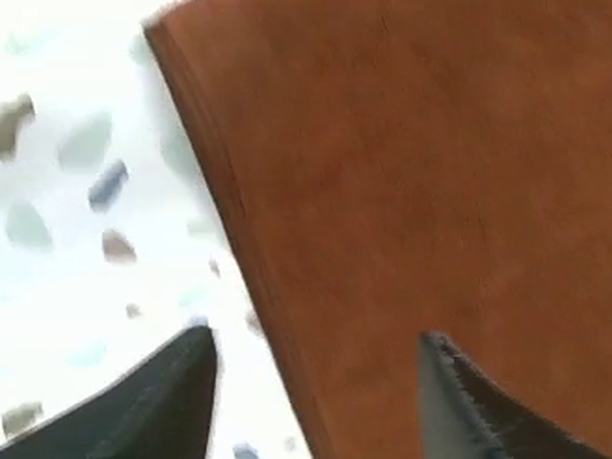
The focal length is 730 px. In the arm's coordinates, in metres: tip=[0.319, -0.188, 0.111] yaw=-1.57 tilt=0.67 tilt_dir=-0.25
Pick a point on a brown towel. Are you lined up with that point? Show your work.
Brown towel: pixel (588, 116)
Spot straight below the gripper: (269, 240)
Gap right in the picture ≈ 0.111 m
Gap up in the picture ≈ 0.041 m
Picture right, in the arm's axes = (cos(yaw), sin(yaw)) = (cos(-1.57), sin(-1.57)) = (0.001, -1.000)
Picture up, in the arm's axes = (-sin(yaw), cos(yaw)) = (1.000, 0.001)
Move = gap right × picture right + gap up × picture up = 0.111 × (0.001, -1.000) + 0.041 × (1.000, 0.001) = (0.041, -0.111) m
Goal = tip + move = (0.319, -0.188) + (0.041, -0.111) = (0.360, -0.299) m
Distance to move = √(0.041² + (-0.111)²) = 0.118 m
Lined up (within 0.02 m)? 0.118 ≥ 0.02, so no
